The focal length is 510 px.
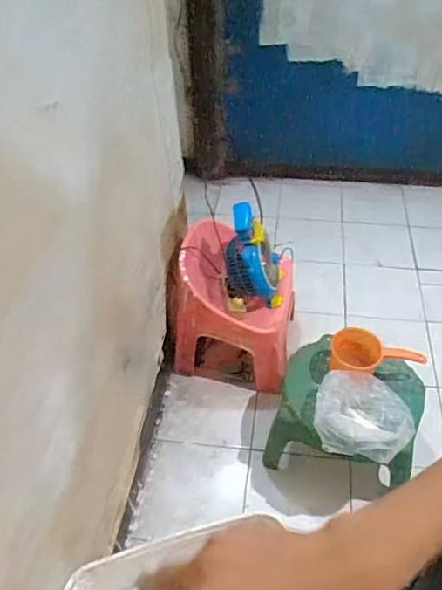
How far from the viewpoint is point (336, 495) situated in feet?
4.59

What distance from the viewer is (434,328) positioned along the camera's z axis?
5.864 ft

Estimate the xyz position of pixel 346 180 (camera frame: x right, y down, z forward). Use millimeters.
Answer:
(588, -535, 2394)

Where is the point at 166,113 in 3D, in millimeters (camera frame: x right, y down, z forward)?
(-139, -466, 1339)

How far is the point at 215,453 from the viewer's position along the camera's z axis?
1.48 meters

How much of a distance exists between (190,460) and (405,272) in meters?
1.06

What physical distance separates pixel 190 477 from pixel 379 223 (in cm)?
127.5

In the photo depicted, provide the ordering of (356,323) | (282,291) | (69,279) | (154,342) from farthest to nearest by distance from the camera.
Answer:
(356,323) → (282,291) → (154,342) → (69,279)

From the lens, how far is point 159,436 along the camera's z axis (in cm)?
149.0

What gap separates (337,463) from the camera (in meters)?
1.44

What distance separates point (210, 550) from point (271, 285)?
4.037 ft

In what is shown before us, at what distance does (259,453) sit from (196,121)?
1.16 meters

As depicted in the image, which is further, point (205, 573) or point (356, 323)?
point (356, 323)

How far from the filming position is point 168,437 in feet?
4.92

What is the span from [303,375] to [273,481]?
34.3 centimetres

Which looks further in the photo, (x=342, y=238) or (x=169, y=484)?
(x=342, y=238)

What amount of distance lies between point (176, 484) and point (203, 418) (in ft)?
0.70

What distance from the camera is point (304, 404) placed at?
125.6 centimetres

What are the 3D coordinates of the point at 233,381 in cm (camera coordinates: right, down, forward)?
(3.8, 27.1, 159.1)

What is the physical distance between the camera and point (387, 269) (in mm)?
1937

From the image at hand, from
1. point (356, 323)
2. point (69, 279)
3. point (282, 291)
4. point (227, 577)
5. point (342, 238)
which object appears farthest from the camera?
point (342, 238)

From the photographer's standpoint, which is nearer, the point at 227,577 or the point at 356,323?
the point at 227,577

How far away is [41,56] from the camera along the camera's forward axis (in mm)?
993
